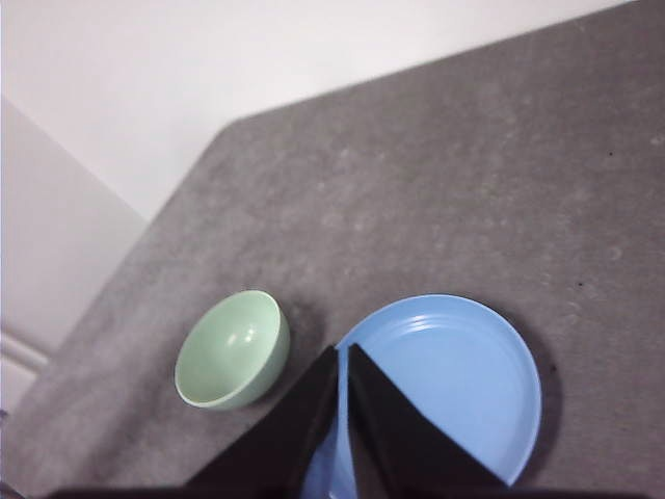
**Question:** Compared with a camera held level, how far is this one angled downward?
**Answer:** Approximately 38 deg.

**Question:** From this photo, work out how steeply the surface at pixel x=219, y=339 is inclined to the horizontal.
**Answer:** Approximately 56 deg.

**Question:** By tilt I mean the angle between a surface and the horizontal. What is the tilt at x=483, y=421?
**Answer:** Approximately 5 deg.

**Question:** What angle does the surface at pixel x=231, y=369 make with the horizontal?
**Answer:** Approximately 31 deg.

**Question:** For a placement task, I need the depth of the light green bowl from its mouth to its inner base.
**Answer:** Approximately 0.052 m.

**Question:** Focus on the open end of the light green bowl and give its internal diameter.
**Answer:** Approximately 0.125 m.

